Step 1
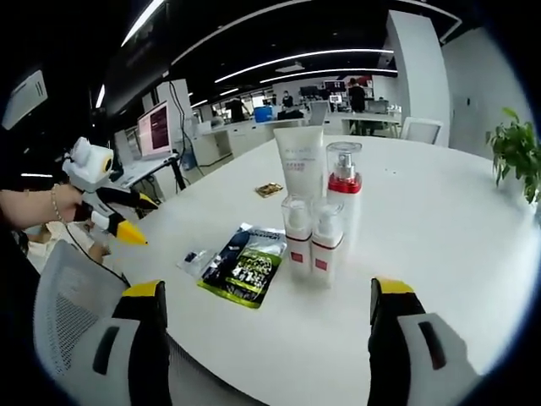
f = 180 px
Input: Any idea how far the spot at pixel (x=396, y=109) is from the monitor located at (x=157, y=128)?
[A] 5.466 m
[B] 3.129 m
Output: A
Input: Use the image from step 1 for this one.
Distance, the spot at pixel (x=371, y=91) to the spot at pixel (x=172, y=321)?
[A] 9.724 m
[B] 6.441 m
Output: B
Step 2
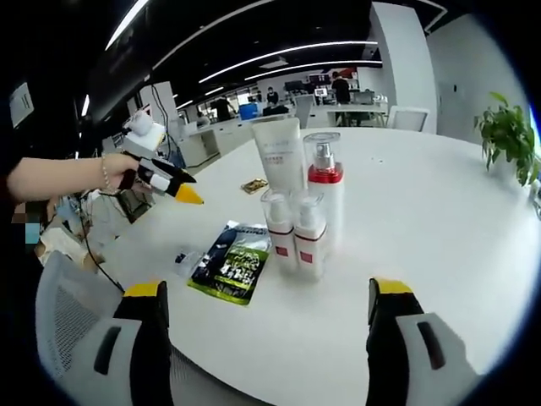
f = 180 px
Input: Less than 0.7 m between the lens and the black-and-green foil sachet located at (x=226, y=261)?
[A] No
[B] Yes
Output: B
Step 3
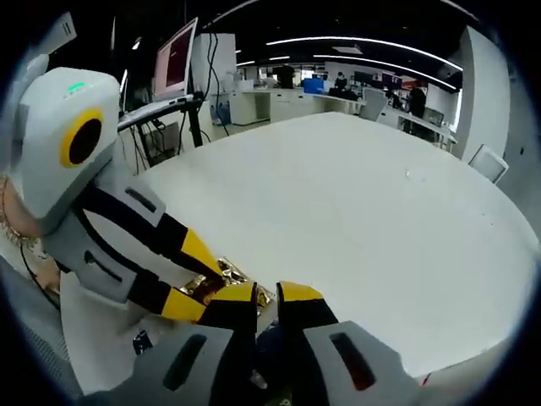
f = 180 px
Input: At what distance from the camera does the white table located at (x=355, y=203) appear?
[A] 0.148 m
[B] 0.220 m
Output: B
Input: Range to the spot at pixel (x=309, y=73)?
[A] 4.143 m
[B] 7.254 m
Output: A
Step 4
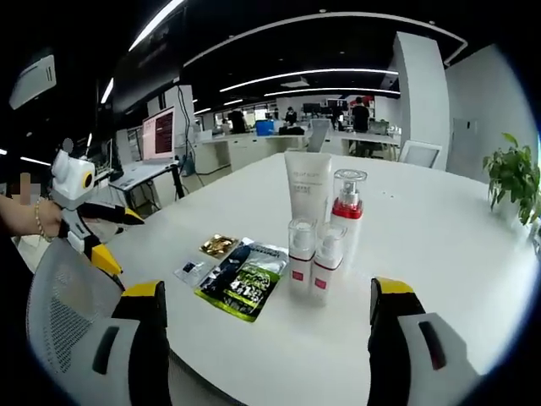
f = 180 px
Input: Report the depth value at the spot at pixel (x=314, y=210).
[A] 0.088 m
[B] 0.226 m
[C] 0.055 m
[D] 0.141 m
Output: B
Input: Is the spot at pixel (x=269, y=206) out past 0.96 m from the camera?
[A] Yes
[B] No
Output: B
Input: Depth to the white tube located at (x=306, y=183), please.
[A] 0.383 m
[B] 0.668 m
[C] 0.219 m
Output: C
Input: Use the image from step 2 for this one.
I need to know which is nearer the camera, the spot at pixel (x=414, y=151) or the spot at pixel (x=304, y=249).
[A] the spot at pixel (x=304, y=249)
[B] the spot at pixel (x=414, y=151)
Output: A
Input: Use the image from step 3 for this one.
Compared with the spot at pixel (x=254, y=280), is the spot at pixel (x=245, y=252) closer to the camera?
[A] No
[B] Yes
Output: A
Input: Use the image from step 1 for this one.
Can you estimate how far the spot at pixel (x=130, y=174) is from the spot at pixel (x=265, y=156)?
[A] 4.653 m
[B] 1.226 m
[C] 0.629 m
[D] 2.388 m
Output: C
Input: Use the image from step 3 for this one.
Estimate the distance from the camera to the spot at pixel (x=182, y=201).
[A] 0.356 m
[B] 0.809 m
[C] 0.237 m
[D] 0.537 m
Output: C
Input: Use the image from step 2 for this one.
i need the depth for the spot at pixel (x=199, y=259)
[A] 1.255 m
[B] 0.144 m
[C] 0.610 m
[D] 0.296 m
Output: D
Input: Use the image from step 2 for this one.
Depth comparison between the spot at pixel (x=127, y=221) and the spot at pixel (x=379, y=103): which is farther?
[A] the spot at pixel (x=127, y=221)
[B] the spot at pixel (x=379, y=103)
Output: B
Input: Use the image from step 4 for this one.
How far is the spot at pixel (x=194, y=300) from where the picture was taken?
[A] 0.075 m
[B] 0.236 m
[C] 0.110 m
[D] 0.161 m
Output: B
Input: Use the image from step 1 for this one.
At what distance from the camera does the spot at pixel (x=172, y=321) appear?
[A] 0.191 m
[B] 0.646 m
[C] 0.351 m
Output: A
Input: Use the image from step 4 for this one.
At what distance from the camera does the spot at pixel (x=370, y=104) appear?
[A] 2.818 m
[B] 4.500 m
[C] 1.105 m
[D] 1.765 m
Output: B
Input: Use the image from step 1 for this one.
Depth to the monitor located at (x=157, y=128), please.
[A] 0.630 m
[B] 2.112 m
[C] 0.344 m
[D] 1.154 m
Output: A
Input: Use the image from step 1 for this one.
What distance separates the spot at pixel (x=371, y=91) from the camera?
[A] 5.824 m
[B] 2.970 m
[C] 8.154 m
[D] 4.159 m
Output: D
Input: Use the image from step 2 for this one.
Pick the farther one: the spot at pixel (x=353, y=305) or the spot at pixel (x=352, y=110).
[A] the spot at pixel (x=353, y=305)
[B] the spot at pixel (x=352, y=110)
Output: B
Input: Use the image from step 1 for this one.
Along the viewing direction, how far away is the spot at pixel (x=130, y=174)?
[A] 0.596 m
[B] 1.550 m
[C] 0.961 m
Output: A
